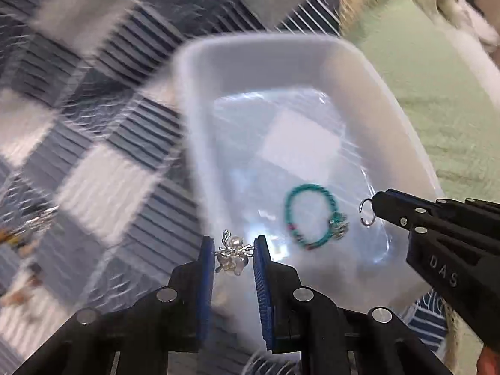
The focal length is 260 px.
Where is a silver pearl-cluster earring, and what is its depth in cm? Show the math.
Location: (232, 253)
Edges: (226, 272), (240, 237)
Apparent size = √((240 - 226)² + (272 - 237)²) = 38 px
Physical size ≈ 1.8 cm
Depth = focal length · physical size / apparent size = 260 · 1.8 / 38 = 12.3 cm
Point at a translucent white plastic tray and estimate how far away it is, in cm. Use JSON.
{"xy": [196, 134], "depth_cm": 19.5}
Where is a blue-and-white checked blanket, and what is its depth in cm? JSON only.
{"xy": [37, 65], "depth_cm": 20.1}
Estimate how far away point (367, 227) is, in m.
0.247
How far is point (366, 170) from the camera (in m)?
0.270
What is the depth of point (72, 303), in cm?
18.1
